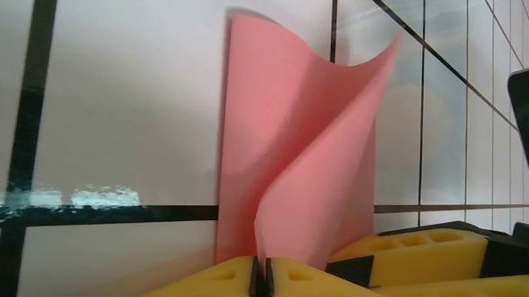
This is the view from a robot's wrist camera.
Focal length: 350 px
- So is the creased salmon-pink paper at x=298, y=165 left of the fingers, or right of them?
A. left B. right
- B
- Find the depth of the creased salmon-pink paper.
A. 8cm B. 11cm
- B
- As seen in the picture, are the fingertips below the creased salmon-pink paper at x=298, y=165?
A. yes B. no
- A
